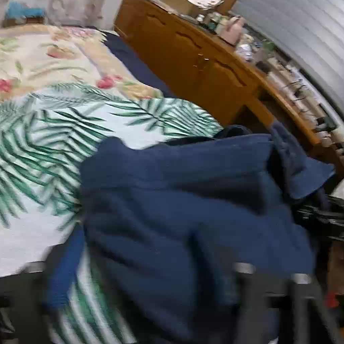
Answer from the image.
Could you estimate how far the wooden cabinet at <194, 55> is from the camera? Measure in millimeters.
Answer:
The distance between the lens and the wooden cabinet at <194, 55> is 1220 millimeters.
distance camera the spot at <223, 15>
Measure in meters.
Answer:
The distance from the camera to the spot at <223, 15> is 1.297 meters.
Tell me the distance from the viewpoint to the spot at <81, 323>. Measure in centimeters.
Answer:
The estimated depth of the spot at <81, 323> from the camera is 7.9 centimeters.
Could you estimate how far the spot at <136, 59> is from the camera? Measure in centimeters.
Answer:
Relative to the camera, the spot at <136, 59> sits at a depth of 93.9 centimeters.
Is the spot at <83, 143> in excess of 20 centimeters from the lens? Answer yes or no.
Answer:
No
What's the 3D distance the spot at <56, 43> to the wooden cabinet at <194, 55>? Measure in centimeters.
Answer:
The estimated distance from the wooden cabinet at <194, 55> to the spot at <56, 43> is 86.4 centimeters.
